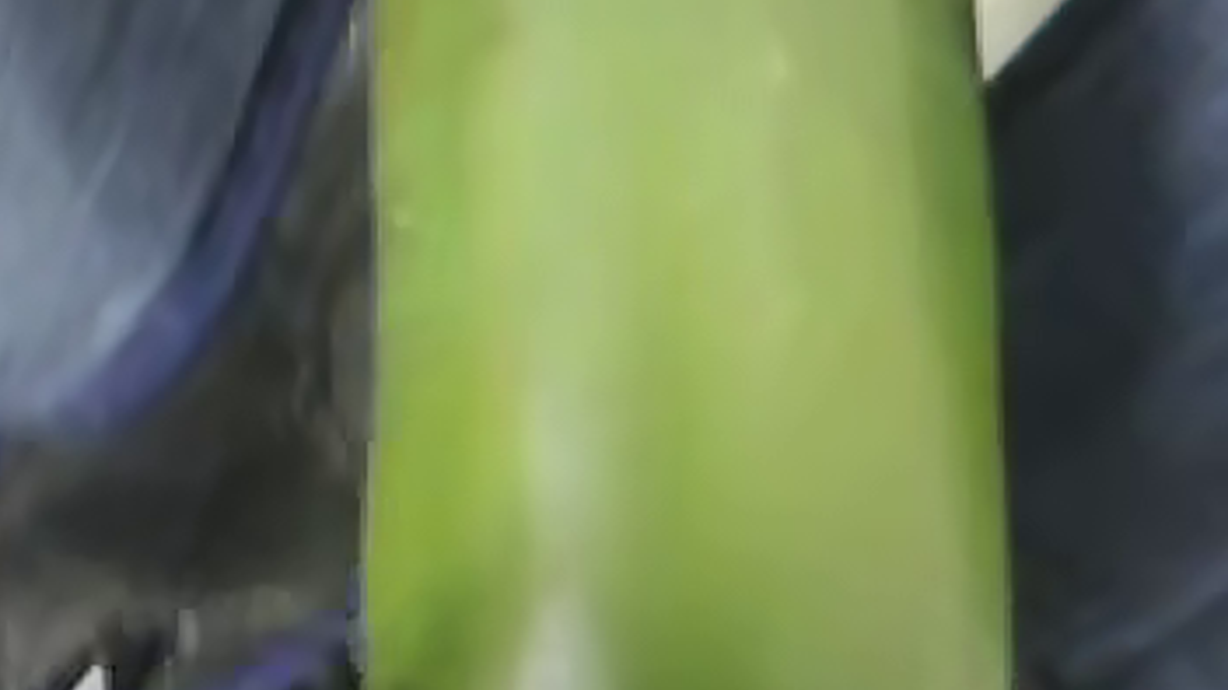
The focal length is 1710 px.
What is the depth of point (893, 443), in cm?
9.3
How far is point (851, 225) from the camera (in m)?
0.094
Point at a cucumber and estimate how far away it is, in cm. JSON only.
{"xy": [683, 537], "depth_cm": 9.0}
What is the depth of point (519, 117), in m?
0.094
